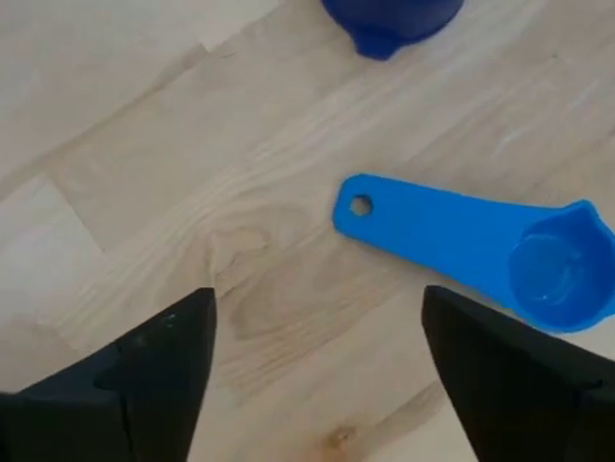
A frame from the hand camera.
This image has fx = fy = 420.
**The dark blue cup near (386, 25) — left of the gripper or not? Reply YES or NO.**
NO

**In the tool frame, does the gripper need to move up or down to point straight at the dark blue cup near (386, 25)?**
up

